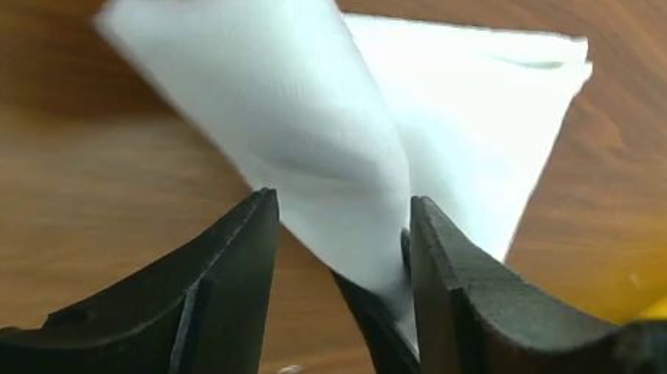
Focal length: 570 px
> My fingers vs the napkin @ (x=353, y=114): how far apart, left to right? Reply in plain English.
It's 3 millimeters right.
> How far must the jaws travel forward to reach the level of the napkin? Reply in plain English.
Looks like 15 millimeters.
